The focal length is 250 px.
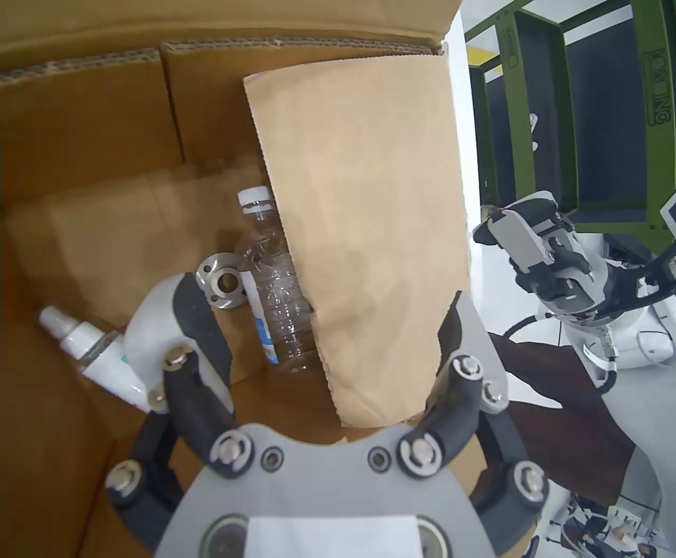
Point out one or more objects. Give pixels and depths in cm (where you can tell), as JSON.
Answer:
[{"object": "metal flange", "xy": [222, 279], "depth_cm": 23.7}, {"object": "white tube", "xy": [86, 340]}, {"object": "clear plastic bottle", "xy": [266, 295]}]

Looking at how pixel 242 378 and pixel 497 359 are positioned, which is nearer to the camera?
pixel 497 359

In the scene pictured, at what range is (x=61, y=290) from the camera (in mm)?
195

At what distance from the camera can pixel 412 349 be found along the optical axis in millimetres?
175

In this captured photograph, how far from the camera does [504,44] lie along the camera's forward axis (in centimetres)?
66.8

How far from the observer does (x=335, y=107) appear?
0.439ft

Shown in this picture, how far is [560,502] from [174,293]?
3632mm

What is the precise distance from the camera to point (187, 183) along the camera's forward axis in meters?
0.223

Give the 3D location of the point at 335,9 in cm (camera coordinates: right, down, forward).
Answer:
(0.3, -13.1, 11.4)

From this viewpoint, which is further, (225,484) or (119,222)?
(119,222)

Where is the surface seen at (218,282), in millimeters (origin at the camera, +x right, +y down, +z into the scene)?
(-103, 3, 235)

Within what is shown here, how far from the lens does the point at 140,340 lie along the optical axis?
0.082 m

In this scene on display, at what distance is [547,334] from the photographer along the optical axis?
181.1 cm

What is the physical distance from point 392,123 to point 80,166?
0.209 m

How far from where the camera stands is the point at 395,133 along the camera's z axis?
0.145 metres

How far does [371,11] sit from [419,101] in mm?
51

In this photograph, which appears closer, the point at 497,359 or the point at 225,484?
the point at 225,484

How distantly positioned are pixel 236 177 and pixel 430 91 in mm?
177
